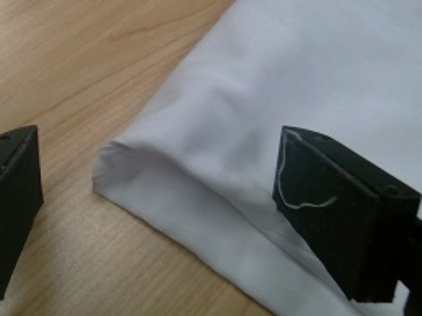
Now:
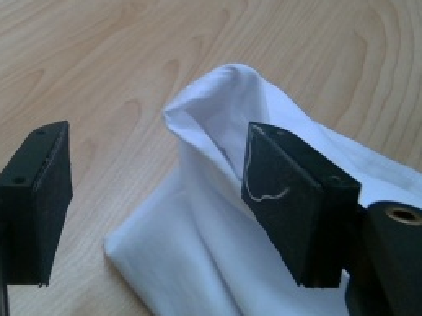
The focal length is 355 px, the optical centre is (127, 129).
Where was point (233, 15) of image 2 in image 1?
out of view
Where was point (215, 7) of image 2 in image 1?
out of view
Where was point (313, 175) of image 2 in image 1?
on the gripper
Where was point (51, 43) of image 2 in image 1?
out of view
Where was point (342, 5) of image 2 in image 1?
out of view
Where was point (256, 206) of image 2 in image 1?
on the gripper
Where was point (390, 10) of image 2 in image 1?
out of view
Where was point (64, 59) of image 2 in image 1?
out of view
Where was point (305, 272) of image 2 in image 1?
on the gripper
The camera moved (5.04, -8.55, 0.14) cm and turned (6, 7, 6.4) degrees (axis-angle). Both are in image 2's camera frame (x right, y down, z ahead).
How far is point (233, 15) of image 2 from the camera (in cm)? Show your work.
Match in image 1: out of view, so can't triangulate
Depth ≈ 29.0 cm
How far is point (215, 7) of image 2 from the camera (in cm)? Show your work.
Match in image 1: out of view, so can't triangulate
Depth ≈ 29.6 cm
